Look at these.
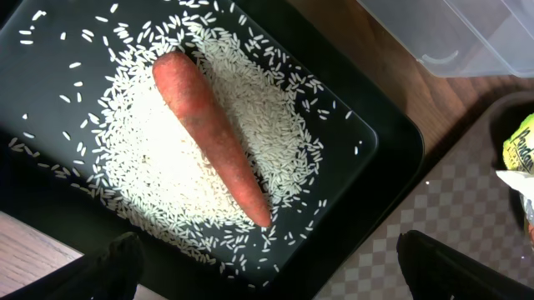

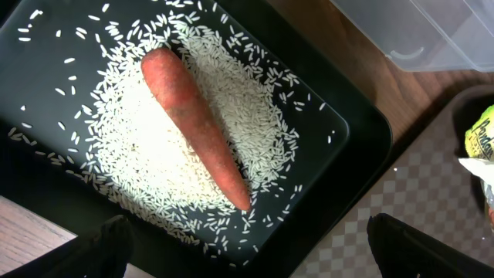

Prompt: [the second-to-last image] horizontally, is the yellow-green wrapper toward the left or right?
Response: right

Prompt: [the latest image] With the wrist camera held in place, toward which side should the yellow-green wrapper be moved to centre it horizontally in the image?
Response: left

